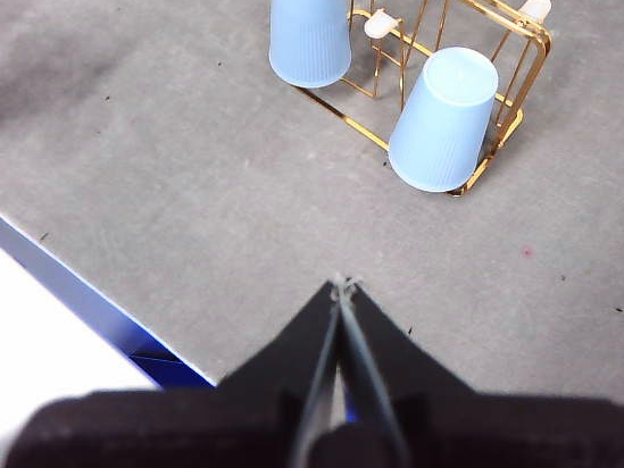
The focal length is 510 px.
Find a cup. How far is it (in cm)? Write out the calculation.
Pixel: (309, 53)
Edge pixels: (271, 15), (346, 15)
Size in pixels = 346 - 271 = 75 px
Physical size ~ 6.4 cm
Depth = focal length * physical size / size in pixels = 510 * 6.4 / 75 = 43.5 cm
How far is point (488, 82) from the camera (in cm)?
37.4
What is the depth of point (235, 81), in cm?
54.9
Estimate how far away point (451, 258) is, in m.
0.47
